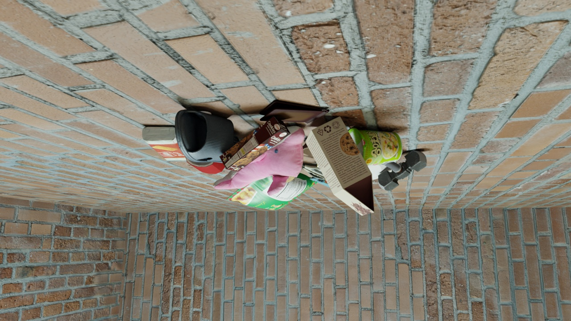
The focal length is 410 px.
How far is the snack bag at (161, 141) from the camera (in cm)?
103.9
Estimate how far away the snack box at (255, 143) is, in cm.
83.3
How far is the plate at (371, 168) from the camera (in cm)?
119.5
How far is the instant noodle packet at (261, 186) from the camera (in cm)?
131.7
